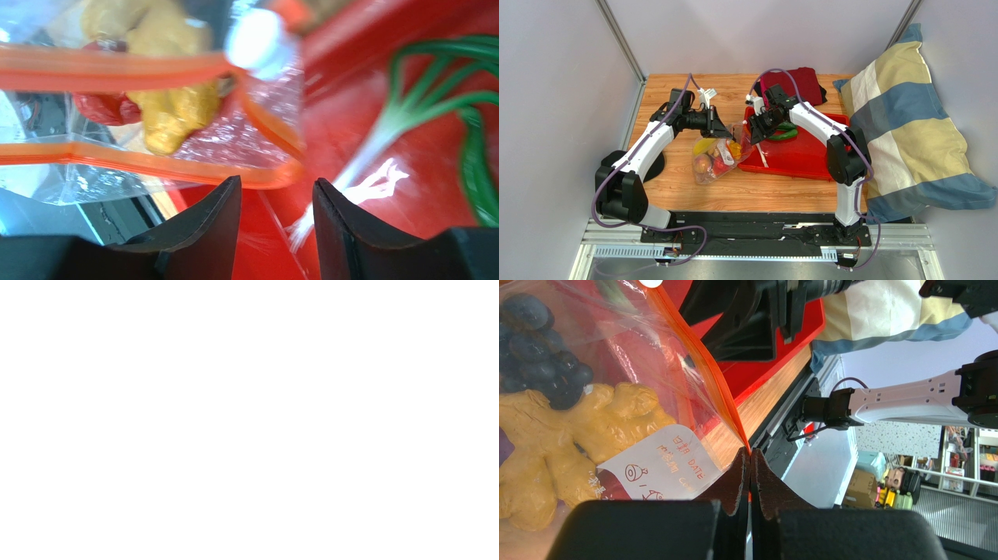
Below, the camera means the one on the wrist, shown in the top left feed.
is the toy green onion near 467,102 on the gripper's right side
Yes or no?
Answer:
yes
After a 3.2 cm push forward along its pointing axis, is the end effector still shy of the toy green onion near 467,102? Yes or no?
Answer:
yes
